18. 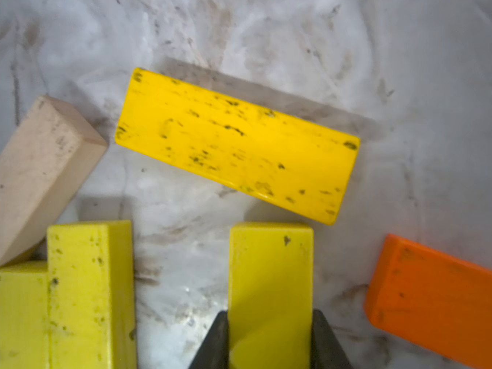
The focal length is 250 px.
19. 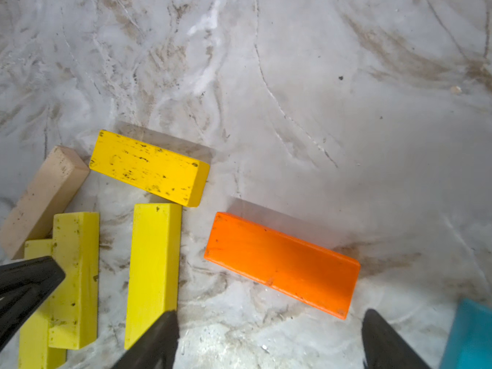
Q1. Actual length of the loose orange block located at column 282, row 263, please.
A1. 8.8 cm

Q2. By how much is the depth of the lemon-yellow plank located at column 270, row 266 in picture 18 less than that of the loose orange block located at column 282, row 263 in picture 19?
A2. 5.9 cm

